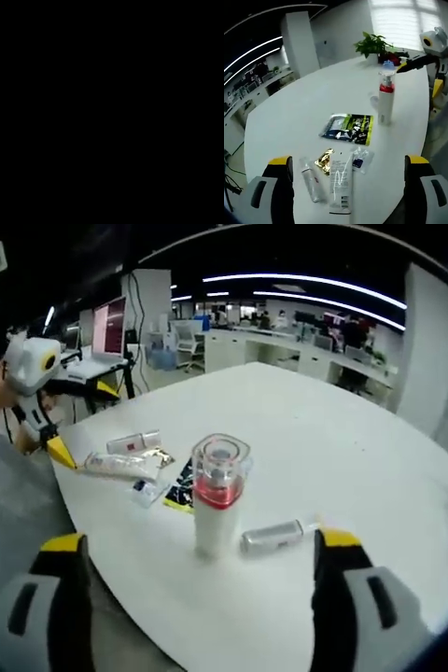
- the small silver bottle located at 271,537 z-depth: 9.2 in.
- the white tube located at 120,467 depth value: 12.7 in.
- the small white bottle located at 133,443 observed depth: 15.2 in.
